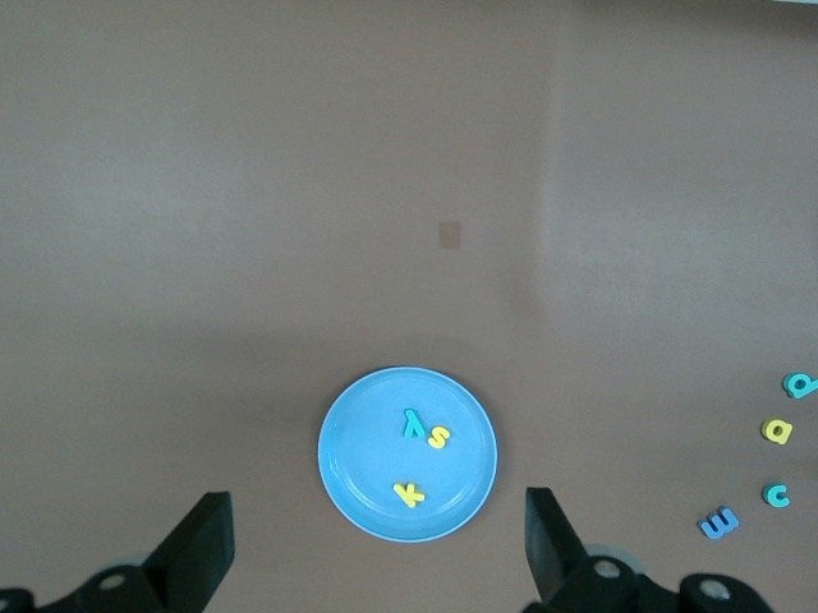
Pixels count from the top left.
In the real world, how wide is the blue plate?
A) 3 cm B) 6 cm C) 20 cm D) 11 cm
C
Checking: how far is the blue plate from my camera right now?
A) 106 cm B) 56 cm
B
